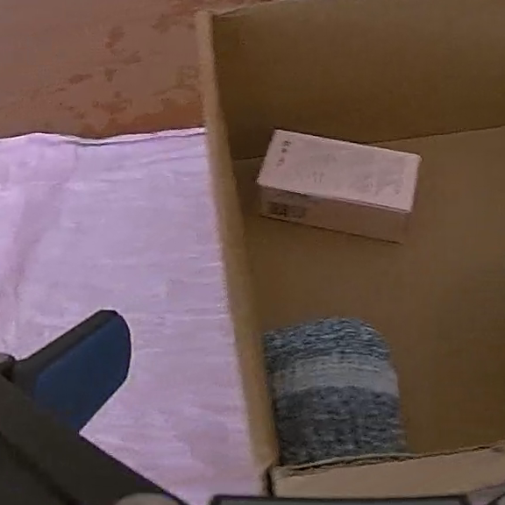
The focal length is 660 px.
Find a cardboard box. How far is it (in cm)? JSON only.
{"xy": [314, 181], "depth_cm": 32.3}
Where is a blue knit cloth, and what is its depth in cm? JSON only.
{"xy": [334, 387], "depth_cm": 23.6}
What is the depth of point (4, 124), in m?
0.386
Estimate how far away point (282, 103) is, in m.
0.341
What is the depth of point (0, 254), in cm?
31.2
